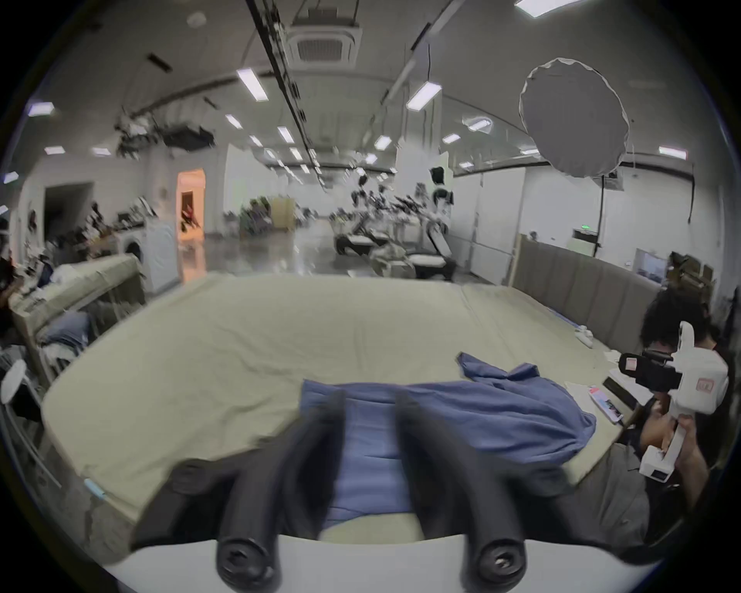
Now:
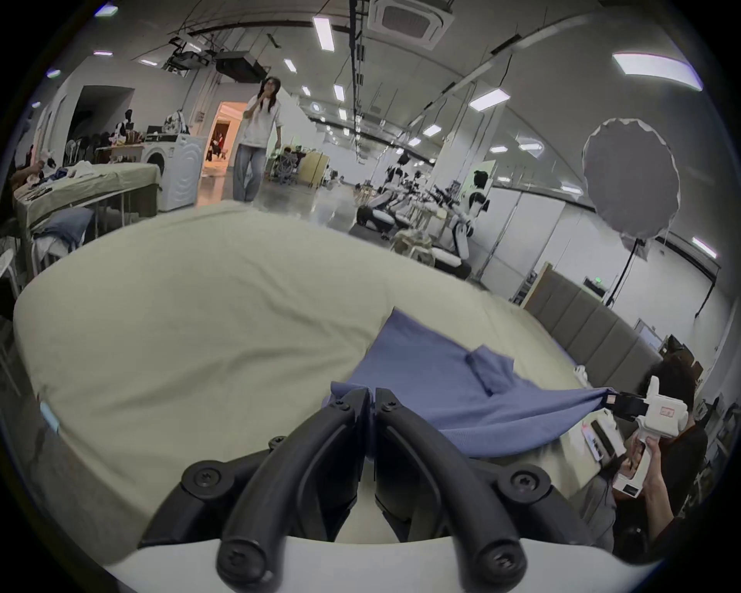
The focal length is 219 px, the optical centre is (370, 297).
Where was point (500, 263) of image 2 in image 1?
[484, 247]
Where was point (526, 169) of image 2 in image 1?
[483, 148]
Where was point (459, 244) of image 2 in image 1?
[437, 244]
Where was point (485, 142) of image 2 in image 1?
[435, 136]
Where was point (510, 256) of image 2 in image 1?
[490, 238]
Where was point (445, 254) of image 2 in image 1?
[426, 258]
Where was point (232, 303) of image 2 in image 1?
[216, 371]
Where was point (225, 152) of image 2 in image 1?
[197, 220]
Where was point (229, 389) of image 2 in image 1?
[221, 440]
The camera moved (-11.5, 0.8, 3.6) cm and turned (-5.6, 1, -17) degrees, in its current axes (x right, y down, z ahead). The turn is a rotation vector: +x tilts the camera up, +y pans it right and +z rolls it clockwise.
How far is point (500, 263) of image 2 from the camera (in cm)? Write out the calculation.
Same point in image 1: (484, 247)
Lens distortion: too large to triangulate
Estimated depth ≈ 311.2 cm
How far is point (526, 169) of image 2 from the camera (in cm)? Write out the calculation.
Same point in image 1: (483, 148)
Lens distortion: too large to triangulate
Estimated depth ≈ 693.7 cm
